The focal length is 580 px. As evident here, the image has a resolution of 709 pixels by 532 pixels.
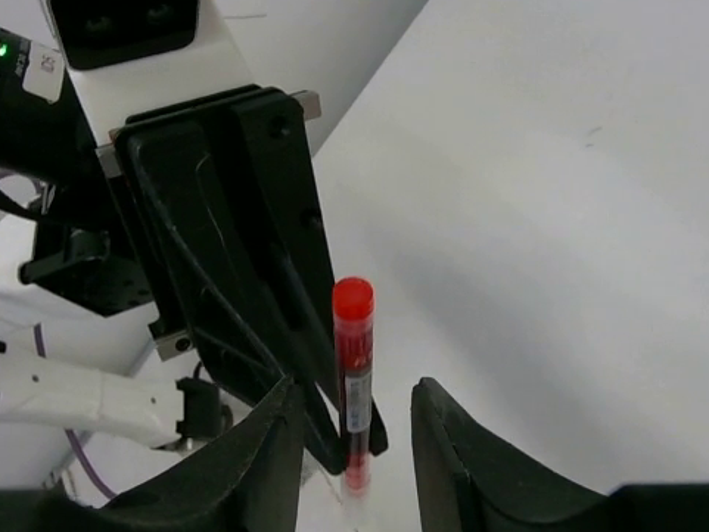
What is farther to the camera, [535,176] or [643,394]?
[535,176]

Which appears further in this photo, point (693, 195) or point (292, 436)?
point (693, 195)

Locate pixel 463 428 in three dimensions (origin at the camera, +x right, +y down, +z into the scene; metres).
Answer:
(0.020, 0.030, 0.105)

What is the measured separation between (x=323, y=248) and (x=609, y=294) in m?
0.405

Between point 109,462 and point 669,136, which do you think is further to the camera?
point 109,462

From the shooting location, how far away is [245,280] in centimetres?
19.0

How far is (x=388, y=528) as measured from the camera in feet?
1.939

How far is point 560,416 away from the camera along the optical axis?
1.686ft

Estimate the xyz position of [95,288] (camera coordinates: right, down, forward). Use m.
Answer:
(-0.144, 0.012, 0.324)

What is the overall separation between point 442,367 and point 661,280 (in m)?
0.229

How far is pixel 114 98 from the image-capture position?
0.640 ft

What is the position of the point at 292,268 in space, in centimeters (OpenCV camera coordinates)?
(-2.1, 0.1, 19.5)

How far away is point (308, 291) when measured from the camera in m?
0.194

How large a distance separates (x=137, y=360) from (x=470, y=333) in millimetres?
686

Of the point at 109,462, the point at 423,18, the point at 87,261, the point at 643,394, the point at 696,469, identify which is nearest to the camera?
the point at 87,261

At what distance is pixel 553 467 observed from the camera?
503 millimetres

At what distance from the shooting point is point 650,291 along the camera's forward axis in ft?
1.641

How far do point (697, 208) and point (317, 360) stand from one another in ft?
1.461

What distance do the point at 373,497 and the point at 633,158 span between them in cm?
43.5

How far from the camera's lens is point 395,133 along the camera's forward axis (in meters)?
0.773

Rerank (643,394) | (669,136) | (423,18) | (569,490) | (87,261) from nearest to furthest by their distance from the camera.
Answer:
(569,490)
(87,261)
(643,394)
(669,136)
(423,18)

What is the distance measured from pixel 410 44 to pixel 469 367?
1.530ft

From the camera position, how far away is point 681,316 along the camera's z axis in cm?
47.7
